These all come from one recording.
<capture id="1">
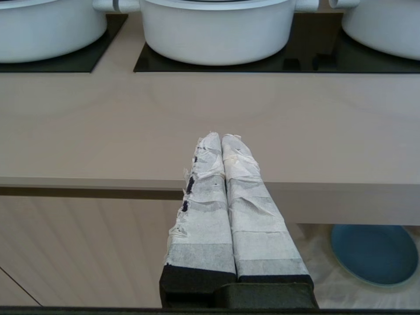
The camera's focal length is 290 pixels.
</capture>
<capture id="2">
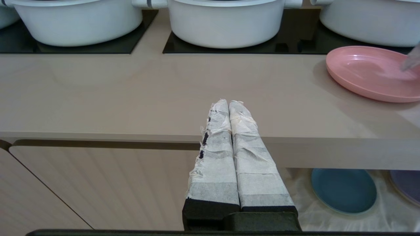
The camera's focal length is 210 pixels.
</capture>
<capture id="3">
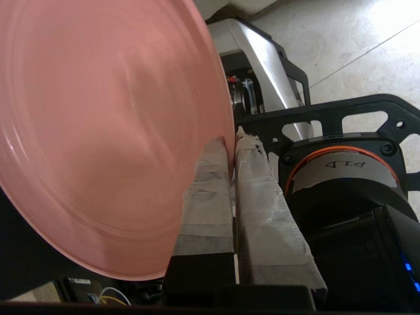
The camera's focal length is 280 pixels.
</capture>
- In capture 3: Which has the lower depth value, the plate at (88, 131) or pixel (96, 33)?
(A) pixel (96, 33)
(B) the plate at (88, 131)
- (A)
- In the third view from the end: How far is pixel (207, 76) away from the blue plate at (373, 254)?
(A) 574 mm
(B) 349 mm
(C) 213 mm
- (A)
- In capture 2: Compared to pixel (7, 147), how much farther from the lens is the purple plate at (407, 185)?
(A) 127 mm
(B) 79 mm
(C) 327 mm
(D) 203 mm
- (C)
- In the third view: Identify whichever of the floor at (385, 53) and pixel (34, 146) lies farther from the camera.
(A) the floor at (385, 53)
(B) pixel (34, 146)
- (A)
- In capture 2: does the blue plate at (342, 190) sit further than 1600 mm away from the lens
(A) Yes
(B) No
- (B)
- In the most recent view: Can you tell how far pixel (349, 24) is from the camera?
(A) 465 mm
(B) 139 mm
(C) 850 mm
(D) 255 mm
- (C)
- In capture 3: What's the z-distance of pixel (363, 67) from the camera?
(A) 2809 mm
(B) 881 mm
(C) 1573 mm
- (B)
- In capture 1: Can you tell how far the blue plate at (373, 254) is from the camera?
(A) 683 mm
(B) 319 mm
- (A)
